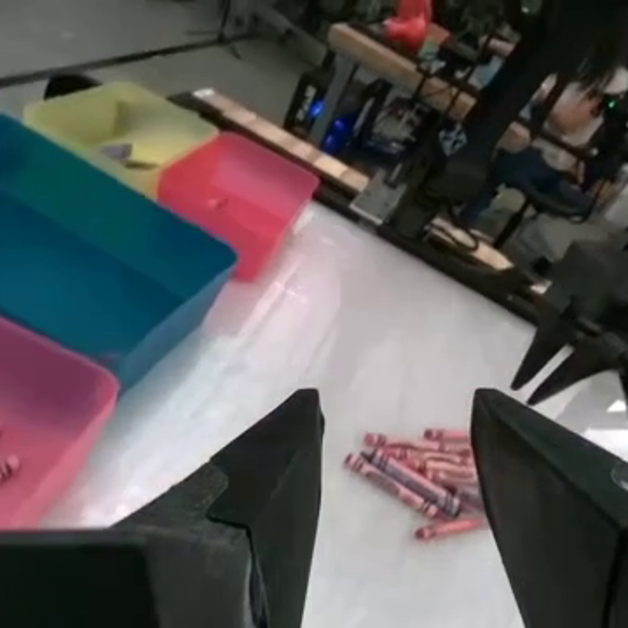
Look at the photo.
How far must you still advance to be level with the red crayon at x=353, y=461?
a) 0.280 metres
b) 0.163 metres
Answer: a
